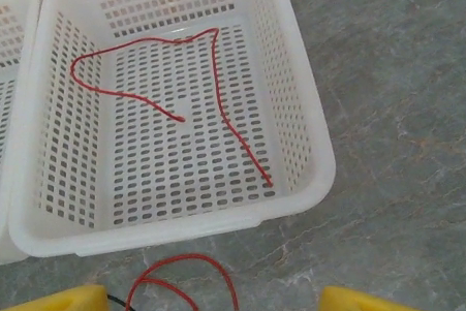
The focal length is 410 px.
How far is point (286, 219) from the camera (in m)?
0.389
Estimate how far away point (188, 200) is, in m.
0.416
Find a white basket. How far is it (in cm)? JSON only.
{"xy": [116, 177], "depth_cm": 44.4}
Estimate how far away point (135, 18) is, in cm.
52.1
